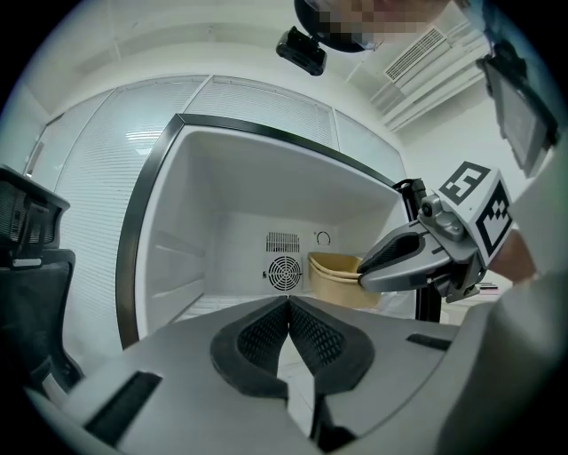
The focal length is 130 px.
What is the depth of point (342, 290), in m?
0.16
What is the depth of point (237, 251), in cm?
28.8
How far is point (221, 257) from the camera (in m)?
0.27
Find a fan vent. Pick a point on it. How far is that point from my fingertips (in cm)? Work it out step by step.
Where the fingertips would meet: pixel (293, 291), depth ~ 11.0 cm
Fan vent: pixel (285, 272), depth ~ 31.4 cm
Forward = object depth - fingertip depth = 31.4 - 11.0 = 20.4 cm
Right of the fingertips ~ -0.7 cm
Down from the fingertips ~ 5.0 cm
Total distance = sqrt(forward**2 + right**2 + down**2) = sqrt(20.4**2 + (-0.7)**2 + 5.0**2) = 21.0 cm
